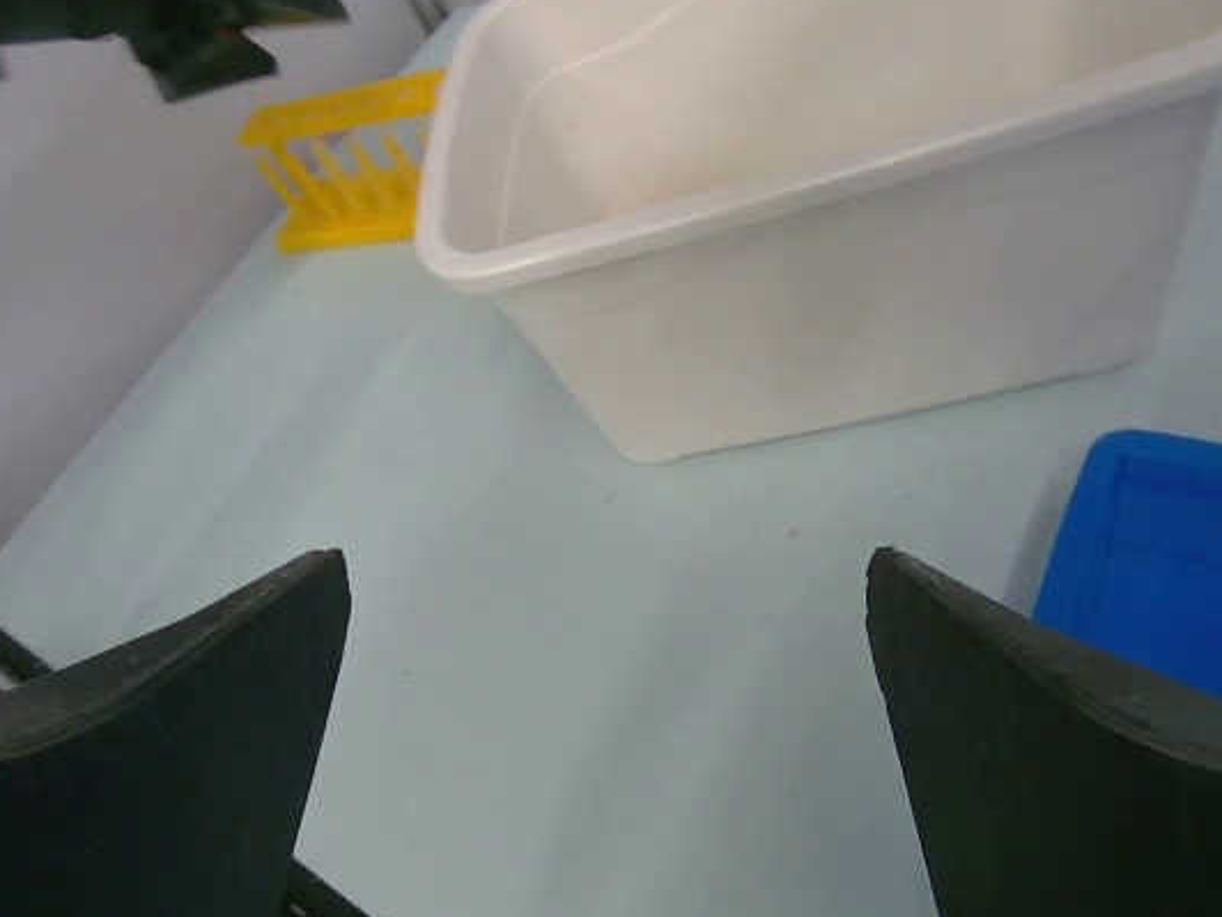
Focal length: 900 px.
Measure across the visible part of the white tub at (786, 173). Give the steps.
Physical span ≈ 30.7 cm
Edge pixels: (423, 188), (1195, 188)
Span in pixels = 1195 - 423 = 772 px
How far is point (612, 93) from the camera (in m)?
0.518
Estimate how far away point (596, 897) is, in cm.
37.9
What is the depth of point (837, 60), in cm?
50.0
